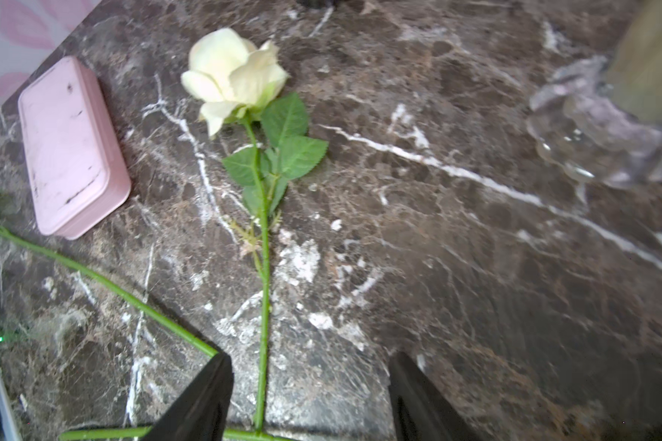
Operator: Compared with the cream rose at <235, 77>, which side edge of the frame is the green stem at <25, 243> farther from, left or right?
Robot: right
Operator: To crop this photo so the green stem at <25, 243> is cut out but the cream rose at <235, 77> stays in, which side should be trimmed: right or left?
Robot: left
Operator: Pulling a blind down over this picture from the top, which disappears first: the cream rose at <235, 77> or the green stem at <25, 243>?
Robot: the cream rose
